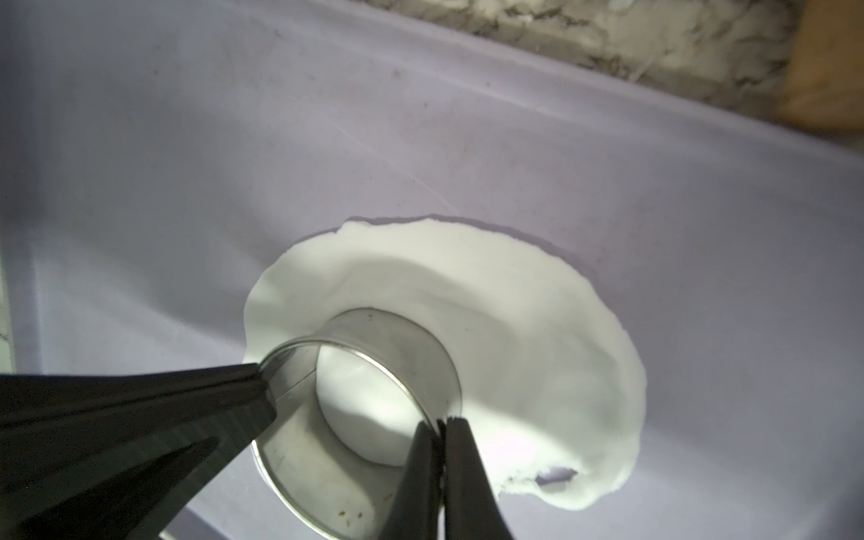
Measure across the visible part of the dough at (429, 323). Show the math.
True size: about 14.1 cm
Edges: (289, 249), (639, 434)
Size in pixels = sqrt((639 - 289)^2 + (434 - 249)^2) = 396 px
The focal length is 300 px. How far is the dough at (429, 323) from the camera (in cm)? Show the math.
Distance from the camera = focal length * true size / size in pixels = 300 * 14.1 / 396 = 10.7 cm
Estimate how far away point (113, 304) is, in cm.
16.1
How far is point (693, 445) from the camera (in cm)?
9.5
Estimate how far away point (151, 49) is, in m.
0.121
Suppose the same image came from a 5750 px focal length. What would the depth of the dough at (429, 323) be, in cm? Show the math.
Distance from the camera = focal length * true size / size in pixels = 5750 * 14.1 / 396 = 204.7 cm
